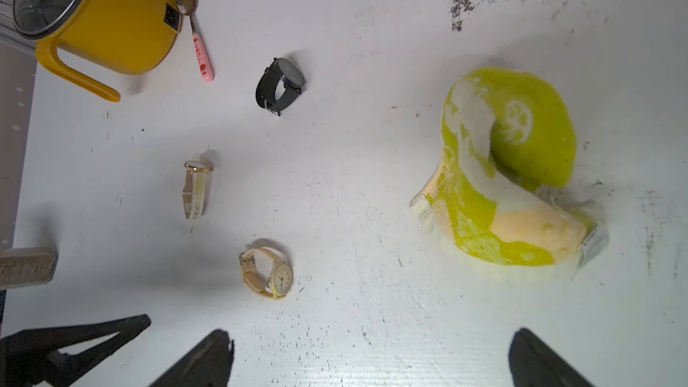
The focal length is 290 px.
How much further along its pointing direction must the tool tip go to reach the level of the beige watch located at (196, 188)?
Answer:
26.5 cm
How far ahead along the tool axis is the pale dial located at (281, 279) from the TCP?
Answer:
18.0 cm
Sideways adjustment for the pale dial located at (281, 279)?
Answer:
Left: 10.3 cm
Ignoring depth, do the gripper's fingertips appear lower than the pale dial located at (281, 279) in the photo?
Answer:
Yes
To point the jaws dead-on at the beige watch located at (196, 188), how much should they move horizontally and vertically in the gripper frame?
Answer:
Left: 23.1 cm, then down: 8.5 cm
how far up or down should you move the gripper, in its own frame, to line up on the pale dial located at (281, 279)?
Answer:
Down: 14.9 cm
